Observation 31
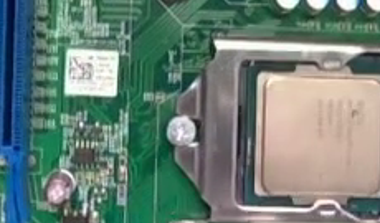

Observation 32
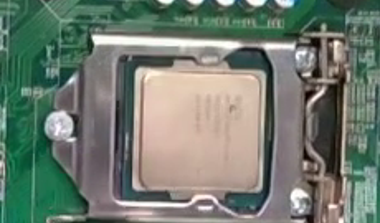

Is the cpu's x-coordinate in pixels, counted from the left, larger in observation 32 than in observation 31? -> no
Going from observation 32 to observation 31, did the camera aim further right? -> no
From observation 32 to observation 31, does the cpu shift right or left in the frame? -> right
